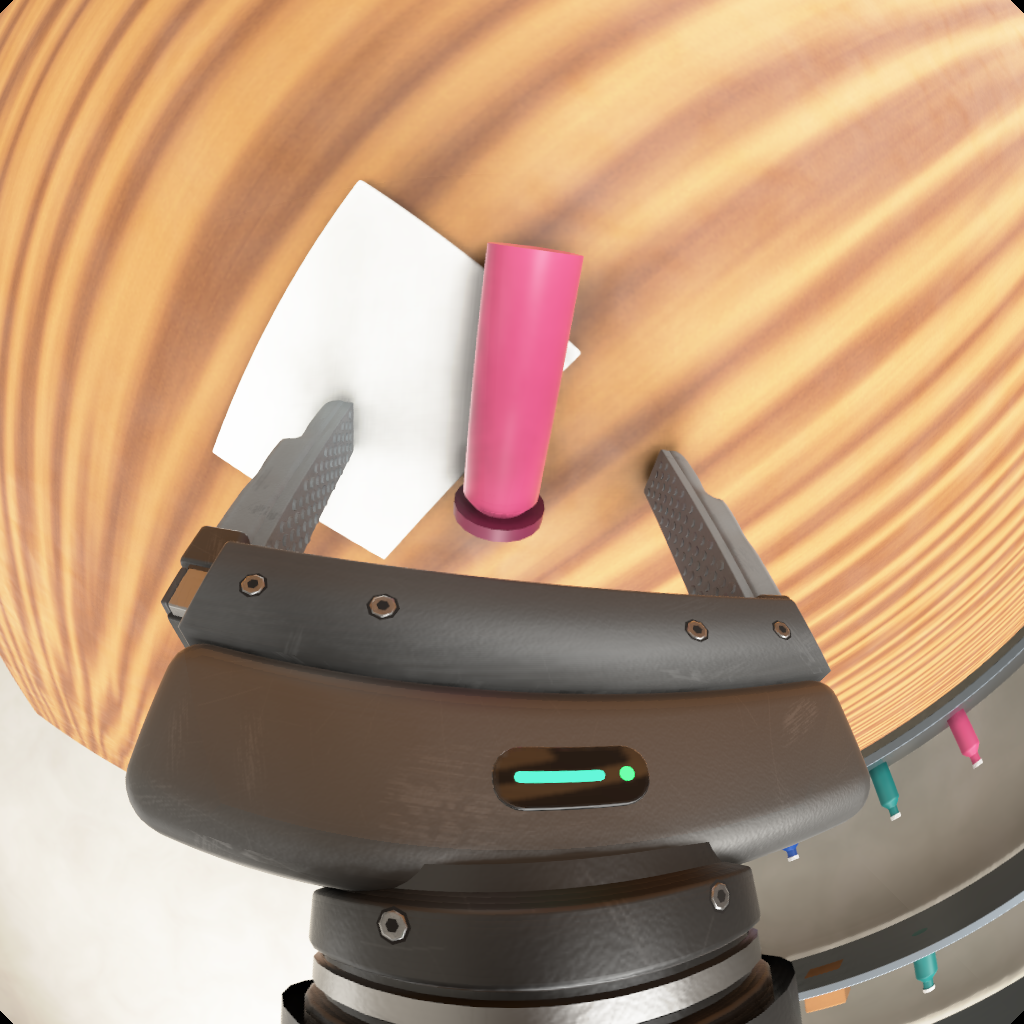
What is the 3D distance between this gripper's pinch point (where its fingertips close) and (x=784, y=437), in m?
0.116

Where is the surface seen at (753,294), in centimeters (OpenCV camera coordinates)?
(8.3, -7.5, 11.9)

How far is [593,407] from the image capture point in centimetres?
14.7

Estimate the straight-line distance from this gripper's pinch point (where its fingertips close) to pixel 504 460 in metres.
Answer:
0.026

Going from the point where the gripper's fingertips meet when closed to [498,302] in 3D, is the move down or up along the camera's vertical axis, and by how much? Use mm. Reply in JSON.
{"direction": "up", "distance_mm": 30}

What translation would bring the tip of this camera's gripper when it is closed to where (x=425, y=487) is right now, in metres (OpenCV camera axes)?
(-0.032, 0.014, 0.011)

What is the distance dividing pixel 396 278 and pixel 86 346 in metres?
0.151

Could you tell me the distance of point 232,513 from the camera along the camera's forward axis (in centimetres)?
8.3

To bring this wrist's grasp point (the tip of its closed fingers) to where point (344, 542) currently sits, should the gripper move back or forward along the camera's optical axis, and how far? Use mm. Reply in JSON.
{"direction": "forward", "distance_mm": 31}

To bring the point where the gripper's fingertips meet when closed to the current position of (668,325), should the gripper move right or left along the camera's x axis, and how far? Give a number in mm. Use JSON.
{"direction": "right", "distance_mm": 53}

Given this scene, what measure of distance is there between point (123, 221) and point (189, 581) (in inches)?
5.85

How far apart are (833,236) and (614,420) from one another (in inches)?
4.48

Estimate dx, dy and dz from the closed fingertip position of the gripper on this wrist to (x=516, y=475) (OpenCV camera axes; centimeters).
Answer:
(0.3, 1.2, -2.1)

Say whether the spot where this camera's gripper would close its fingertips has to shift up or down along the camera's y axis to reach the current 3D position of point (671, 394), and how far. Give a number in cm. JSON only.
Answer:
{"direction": "up", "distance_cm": 1.9}

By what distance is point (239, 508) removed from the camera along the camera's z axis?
0.279ft

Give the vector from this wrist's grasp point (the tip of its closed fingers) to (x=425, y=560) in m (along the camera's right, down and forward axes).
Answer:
(-0.037, 0.045, 0.038)

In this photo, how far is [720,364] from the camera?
0.136m

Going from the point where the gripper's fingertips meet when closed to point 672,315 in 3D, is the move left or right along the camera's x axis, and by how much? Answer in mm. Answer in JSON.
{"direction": "right", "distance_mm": 54}

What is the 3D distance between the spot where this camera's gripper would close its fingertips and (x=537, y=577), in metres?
0.072

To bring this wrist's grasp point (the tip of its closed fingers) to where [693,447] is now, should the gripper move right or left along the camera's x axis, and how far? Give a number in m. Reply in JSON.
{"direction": "right", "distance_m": 0.072}
